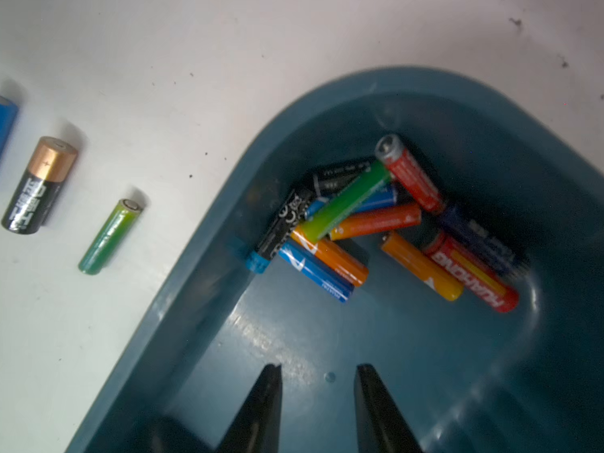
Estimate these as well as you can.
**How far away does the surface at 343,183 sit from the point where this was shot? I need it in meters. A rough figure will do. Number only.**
0.12

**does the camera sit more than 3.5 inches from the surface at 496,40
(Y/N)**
Y

